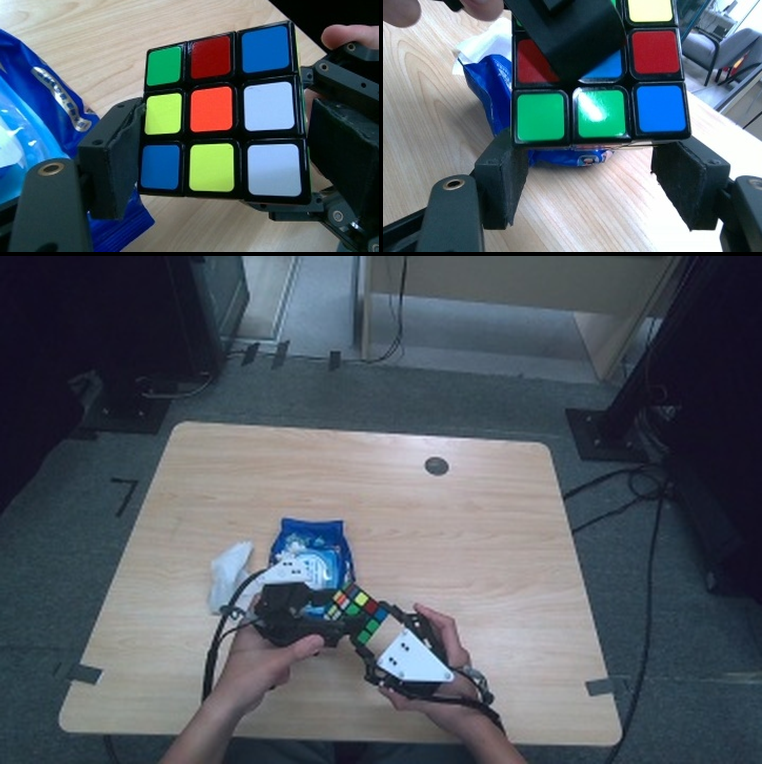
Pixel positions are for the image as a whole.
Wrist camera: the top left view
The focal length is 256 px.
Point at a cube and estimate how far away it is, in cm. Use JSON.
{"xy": [223, 116], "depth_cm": 9.3}
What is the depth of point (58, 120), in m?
0.169
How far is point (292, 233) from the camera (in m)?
0.223
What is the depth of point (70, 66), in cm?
22.2
